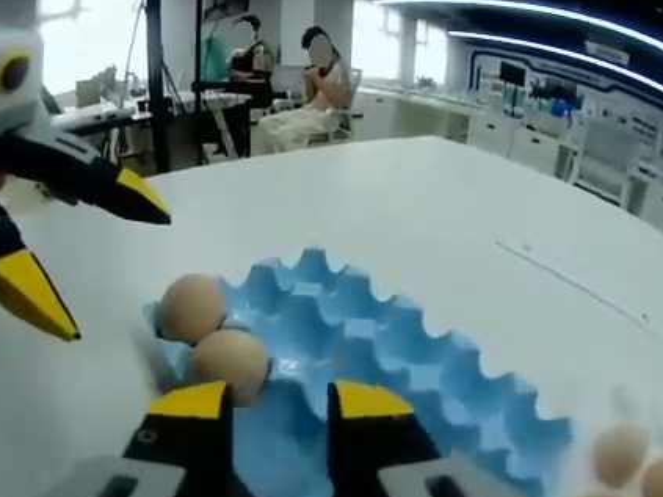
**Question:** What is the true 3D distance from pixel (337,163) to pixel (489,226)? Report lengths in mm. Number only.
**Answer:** 314

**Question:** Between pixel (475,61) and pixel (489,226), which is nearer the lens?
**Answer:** pixel (489,226)

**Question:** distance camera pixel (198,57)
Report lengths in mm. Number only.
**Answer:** 1413

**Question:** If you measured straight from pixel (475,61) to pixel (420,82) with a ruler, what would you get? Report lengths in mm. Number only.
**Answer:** 1618

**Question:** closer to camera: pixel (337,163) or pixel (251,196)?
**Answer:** pixel (251,196)

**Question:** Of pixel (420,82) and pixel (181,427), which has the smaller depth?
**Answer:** pixel (181,427)

